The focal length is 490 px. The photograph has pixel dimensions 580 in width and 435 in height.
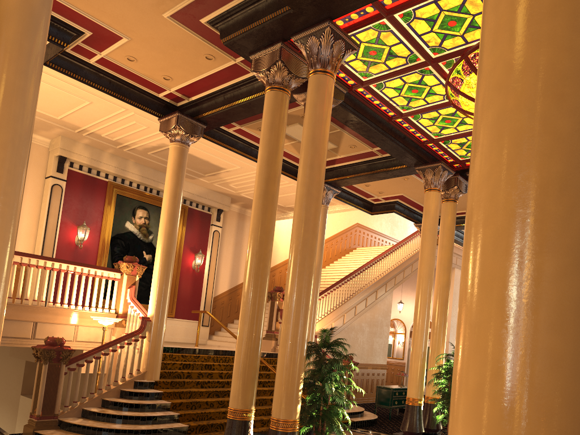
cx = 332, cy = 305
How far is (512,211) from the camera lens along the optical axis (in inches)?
39.7

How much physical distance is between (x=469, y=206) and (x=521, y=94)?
250 millimetres

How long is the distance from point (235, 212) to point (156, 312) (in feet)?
28.0

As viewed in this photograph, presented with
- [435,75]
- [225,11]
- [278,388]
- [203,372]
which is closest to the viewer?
[278,388]

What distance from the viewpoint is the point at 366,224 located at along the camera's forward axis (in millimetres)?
22910

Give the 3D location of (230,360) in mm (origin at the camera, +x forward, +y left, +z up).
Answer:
(11405, 2251, -1280)

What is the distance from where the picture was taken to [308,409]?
6488 mm

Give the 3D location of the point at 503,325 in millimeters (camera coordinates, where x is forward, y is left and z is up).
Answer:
(989, -352, -40)

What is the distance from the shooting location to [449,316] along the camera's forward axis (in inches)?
852

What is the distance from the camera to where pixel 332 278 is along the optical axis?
18738mm

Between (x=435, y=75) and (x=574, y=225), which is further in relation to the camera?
(x=435, y=75)

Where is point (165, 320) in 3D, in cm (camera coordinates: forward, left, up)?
(918, 304, -29)

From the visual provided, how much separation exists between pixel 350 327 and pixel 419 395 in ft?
19.5

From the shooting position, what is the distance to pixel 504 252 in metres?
1.01

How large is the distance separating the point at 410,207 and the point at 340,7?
9239 mm

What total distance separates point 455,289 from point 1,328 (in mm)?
19901

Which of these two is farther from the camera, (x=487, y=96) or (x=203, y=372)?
(x=203, y=372)

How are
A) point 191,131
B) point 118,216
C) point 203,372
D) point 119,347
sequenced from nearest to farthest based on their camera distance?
point 119,347, point 191,131, point 203,372, point 118,216

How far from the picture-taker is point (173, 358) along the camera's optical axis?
10233 millimetres

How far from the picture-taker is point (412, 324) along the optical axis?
2272 centimetres

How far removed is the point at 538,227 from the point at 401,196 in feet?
44.0

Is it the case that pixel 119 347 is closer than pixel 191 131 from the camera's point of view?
Yes

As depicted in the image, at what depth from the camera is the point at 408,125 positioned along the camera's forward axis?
31.0 feet
